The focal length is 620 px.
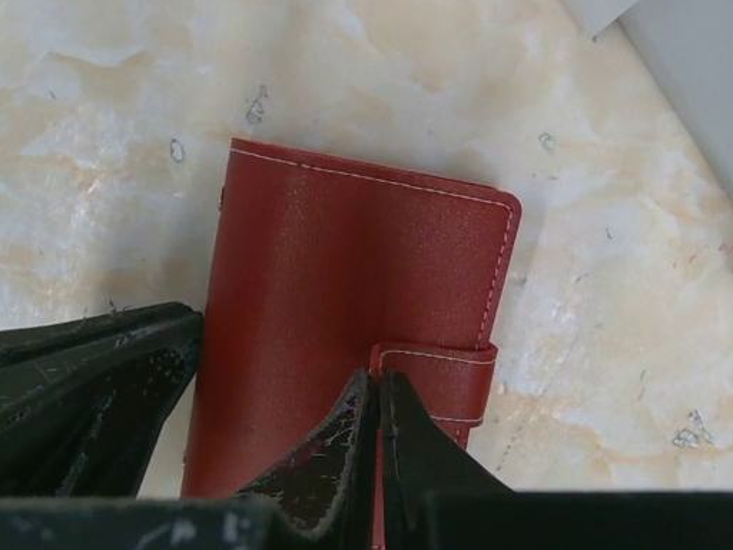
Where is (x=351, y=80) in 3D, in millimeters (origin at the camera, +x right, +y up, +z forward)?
(-4, 52, 169)

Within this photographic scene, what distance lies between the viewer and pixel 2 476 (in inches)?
4.69

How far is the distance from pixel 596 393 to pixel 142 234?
0.452ft

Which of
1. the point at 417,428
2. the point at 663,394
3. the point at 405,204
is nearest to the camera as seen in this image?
the point at 417,428

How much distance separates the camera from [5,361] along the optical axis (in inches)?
5.01

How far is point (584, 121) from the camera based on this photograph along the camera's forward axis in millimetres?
166

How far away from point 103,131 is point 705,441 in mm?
194

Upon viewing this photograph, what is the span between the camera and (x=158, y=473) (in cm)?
18.8

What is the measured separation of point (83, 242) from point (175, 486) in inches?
3.03

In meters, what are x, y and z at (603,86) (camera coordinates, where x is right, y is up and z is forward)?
(0.064, 0.051, 0.164)

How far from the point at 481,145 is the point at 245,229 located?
0.067 m

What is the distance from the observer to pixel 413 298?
0.518 ft

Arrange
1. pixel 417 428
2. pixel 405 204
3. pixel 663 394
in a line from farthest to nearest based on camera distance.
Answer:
pixel 663 394, pixel 405 204, pixel 417 428

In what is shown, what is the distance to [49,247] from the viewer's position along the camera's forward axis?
18.0 cm

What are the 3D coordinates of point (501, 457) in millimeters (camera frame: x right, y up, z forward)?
(40, -54, 180)

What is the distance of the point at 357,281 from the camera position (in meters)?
0.157

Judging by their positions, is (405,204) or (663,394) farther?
(663,394)

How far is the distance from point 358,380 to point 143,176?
0.289 feet

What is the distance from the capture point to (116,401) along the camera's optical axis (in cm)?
14.4

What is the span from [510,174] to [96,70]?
0.380 ft

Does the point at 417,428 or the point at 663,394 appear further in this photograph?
the point at 663,394

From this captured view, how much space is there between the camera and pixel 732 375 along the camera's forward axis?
0.566 feet
